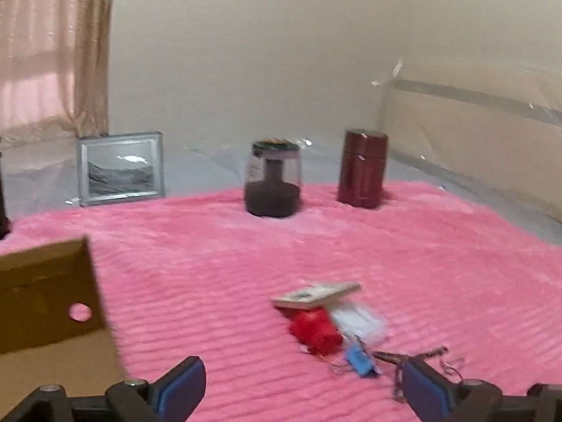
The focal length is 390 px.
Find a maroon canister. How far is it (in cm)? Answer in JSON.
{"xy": [363, 169], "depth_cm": 90.6}
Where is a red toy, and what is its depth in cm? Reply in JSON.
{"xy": [315, 333], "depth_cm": 44.1}
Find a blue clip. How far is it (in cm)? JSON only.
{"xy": [359, 361], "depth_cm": 42.2}
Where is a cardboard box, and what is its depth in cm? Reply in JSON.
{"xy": [3, 324], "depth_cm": 35.4}
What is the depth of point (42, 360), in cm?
37.4
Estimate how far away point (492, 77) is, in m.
1.217
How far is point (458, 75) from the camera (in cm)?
135.9
